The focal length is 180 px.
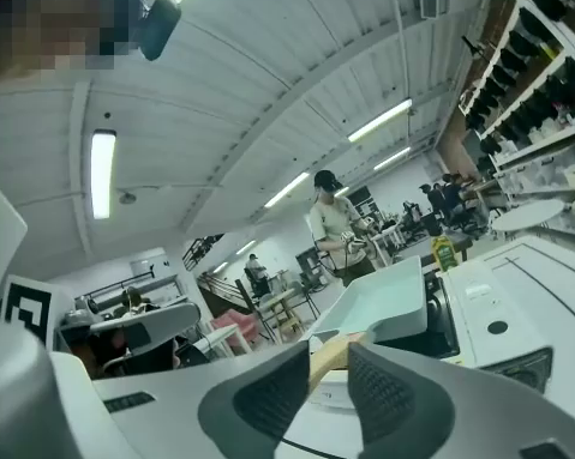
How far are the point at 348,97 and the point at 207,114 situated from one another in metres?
2.123

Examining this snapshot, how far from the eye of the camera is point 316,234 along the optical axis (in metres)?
1.602

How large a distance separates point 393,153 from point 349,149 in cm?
182.3

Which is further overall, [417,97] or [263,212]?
[263,212]

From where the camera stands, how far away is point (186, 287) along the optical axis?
3.458 meters

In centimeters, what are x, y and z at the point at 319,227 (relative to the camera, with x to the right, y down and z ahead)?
(28.7, -2.4, 159.9)

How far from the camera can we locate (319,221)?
1.610 meters

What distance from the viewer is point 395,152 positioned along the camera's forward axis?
4.539 metres

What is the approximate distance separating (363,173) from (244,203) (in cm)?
346.7

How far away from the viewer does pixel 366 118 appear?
3.216 m

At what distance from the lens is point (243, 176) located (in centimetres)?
361.3

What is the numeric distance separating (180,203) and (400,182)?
5.560m

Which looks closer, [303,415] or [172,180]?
[303,415]

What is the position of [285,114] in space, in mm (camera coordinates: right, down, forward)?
(-76, -1504, 2225)

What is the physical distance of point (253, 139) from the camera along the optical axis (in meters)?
2.500

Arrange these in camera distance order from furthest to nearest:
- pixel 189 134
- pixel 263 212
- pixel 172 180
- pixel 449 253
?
pixel 263 212, pixel 172 180, pixel 189 134, pixel 449 253

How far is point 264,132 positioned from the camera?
7.899 feet
